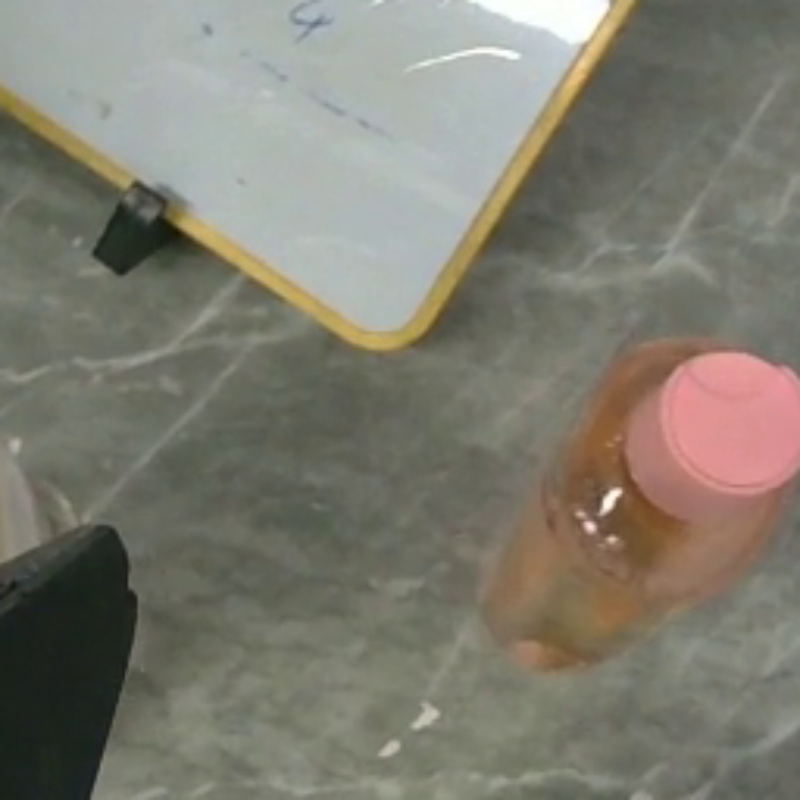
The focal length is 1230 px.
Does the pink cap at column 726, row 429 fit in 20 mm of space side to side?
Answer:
no
